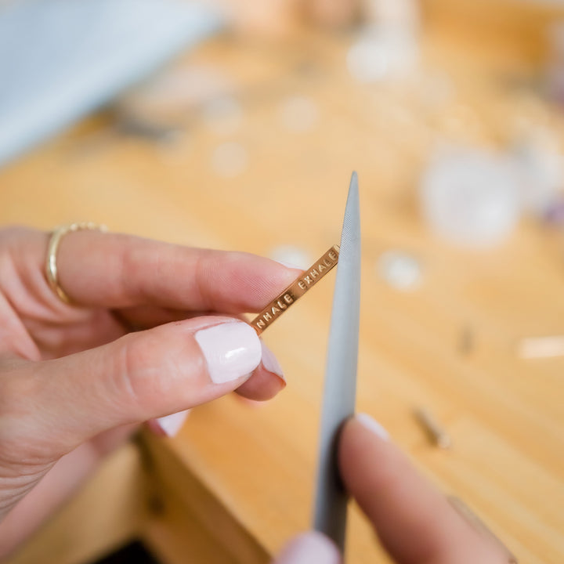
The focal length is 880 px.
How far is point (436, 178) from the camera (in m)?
0.292
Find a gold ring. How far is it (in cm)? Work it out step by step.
Location: (53, 251)
Edges: (49, 285), (77, 222)
Size in pixels = √((77 − 49)² + (285 − 222)²) = 69 px
Actual size ≈ 1.7 cm
Depth = focal length × actual size ÷ size in pixels = 880 × 1.7 ÷ 69 = 21.7 cm
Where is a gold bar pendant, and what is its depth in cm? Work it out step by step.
Location: (296, 290)
Edges: (253, 328), (338, 250)
Size in pixels = √((338 − 253)² + (328 − 250)²) = 115 px
Actual size ≈ 2.5 cm
Depth = focal length × actual size ÷ size in pixels = 880 × 2.5 ÷ 115 = 19.1 cm
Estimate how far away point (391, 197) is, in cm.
30.3
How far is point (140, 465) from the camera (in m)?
0.246
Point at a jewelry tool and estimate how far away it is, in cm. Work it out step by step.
Location: (338, 376)
Edges: (329, 536), (354, 172)
Size in pixels = √((354 − 329)² + (536 − 172)²) = 365 px
Actual size ≈ 7.4 cm
Depth = focal length × actual size ÷ size in pixels = 880 × 7.4 ÷ 365 = 17.8 cm
